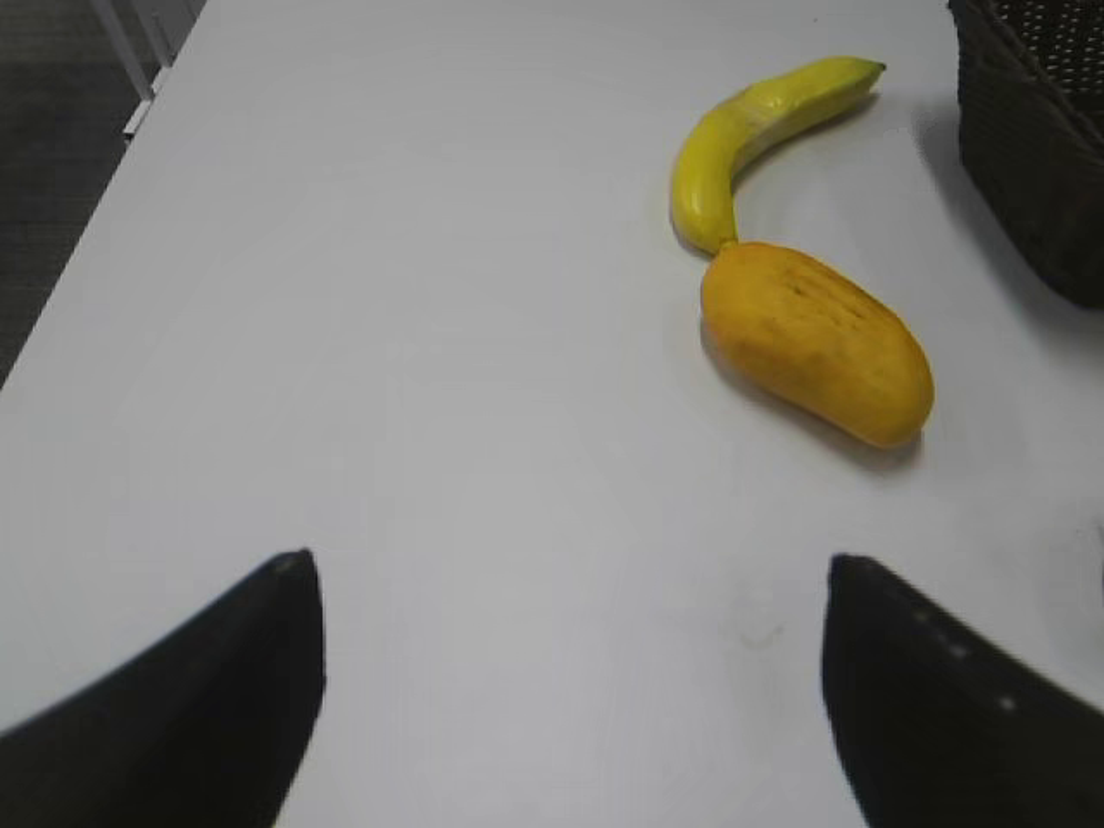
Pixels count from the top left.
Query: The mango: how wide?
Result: roughly 2.3 inches
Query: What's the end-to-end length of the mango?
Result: roughly 4.3 inches
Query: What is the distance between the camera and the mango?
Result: roughly 13.9 inches
